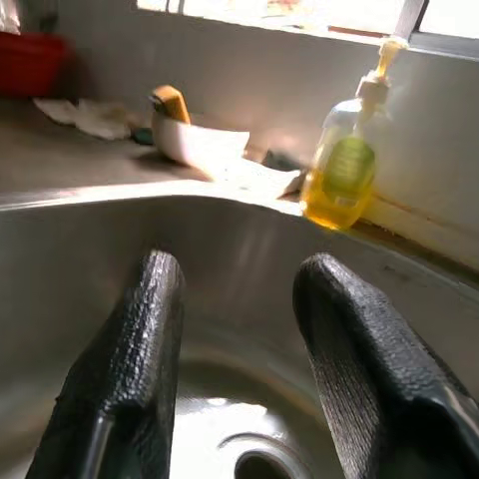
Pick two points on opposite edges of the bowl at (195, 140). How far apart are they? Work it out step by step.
True span: about 12.0 cm
Edge pixels: (152, 127), (242, 156)
Apparent span = sqrt((242 - 152)^2 + (156 - 127)^2) = 95 px
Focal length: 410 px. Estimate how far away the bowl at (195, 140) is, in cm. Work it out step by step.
Distance = focal length * true span / apparent span = 410 * 12.0 / 95 = 51.8 cm
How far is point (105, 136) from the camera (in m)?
0.560
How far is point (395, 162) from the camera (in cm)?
43.0
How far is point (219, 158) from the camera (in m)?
0.492
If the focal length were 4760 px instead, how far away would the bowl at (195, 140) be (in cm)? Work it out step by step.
Distance = focal length * true span / apparent span = 4760 * 12.0 / 95 = 601.3 cm
